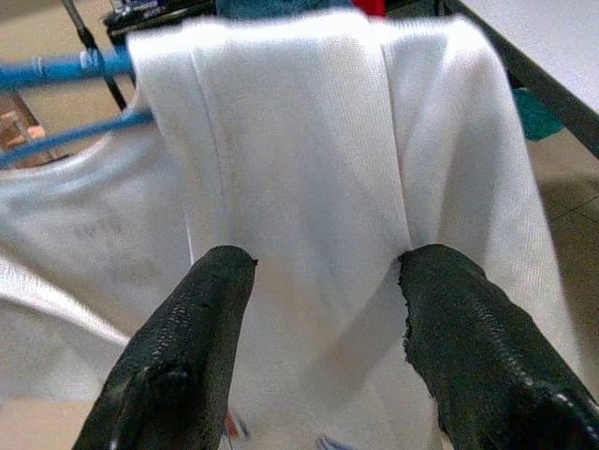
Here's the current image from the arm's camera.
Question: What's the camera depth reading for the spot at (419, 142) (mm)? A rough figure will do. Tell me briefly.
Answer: 90mm from the camera.

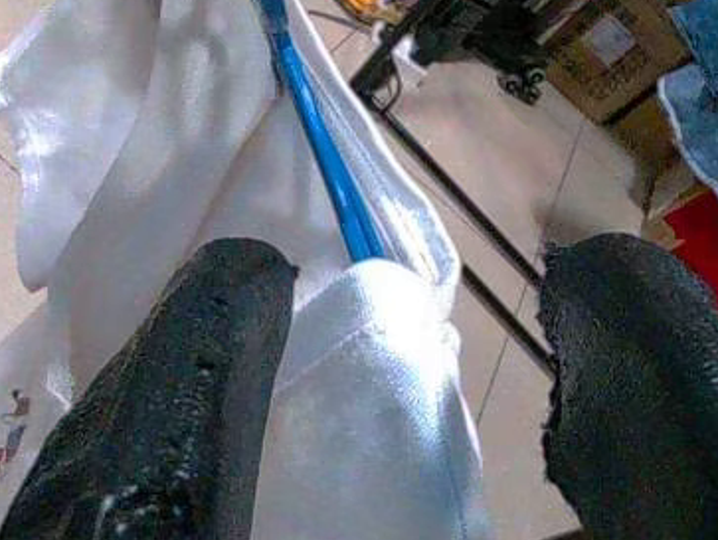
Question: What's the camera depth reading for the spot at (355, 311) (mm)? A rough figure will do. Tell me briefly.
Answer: 107mm from the camera.

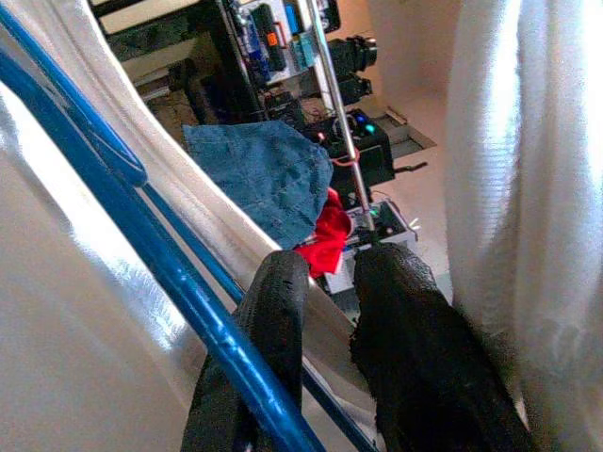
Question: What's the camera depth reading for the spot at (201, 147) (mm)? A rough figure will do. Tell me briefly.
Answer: 933mm from the camera.

